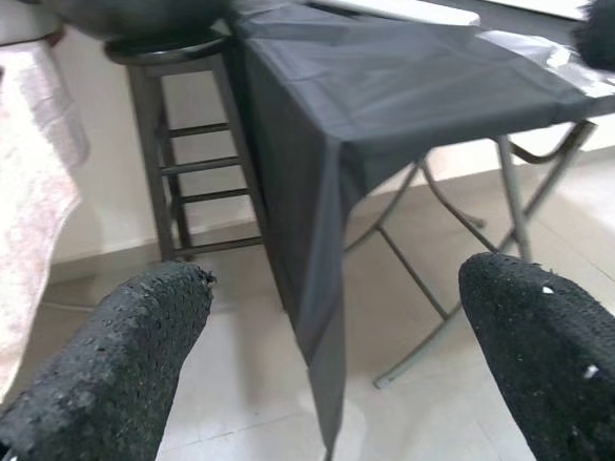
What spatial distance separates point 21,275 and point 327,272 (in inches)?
15.78

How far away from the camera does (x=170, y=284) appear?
84 millimetres

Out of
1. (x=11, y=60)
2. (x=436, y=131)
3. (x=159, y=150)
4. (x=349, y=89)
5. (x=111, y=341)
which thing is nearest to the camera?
(x=111, y=341)

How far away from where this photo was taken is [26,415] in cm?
5.3

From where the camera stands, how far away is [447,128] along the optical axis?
1.092ft

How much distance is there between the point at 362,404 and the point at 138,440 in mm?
878

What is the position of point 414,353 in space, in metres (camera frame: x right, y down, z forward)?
(0.226, 0.261, 0.904)

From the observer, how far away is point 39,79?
0.676m

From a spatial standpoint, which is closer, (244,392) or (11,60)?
(11,60)

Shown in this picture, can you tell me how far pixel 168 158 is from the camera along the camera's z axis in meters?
1.002

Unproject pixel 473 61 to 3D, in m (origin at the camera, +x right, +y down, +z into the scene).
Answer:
(0.175, -0.179, 0.455)

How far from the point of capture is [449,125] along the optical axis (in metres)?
0.334

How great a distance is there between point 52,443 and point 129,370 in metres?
0.014

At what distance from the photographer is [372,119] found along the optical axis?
34.8 cm

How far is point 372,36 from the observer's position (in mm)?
555

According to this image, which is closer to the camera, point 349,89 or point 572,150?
point 349,89

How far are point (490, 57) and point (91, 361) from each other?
1.652 ft

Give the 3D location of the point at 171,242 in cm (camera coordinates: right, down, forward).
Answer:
(-30.1, 2.6, 94.3)

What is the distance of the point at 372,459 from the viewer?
0.786m

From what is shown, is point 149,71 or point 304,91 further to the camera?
point 149,71

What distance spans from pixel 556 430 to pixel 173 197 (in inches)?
42.58

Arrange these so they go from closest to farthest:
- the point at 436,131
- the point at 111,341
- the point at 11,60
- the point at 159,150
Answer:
the point at 111,341 < the point at 436,131 < the point at 11,60 < the point at 159,150

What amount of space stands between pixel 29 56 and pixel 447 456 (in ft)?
3.247
